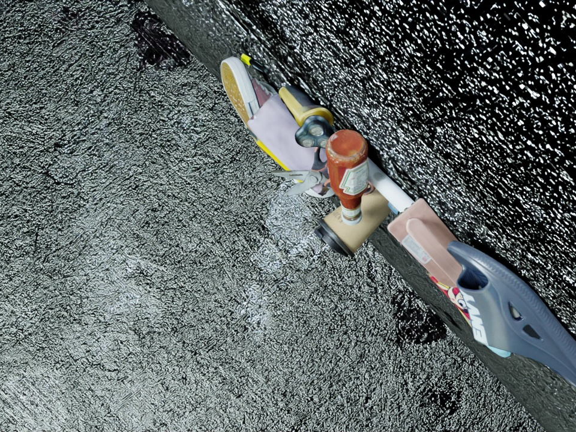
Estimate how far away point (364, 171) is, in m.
0.830
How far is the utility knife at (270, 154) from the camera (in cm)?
111.5
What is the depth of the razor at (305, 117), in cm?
85.4
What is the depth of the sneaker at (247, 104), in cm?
115.6
